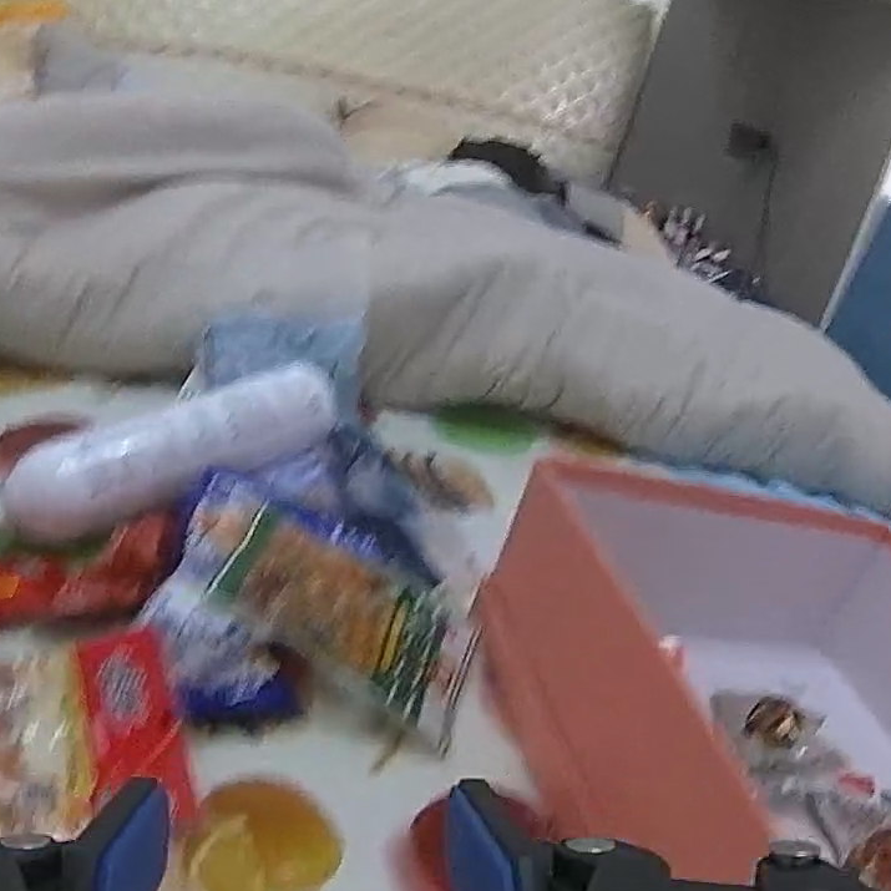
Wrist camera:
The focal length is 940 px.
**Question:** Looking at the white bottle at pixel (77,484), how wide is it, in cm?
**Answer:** Somewhere near 5.2 centimetres.

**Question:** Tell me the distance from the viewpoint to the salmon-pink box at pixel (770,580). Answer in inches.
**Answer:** Close to 23.7 inches.

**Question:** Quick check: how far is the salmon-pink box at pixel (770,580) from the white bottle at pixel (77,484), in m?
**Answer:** Estimated: 0.463 metres.

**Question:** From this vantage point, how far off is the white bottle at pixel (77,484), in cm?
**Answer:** Roughly 51.6 centimetres.

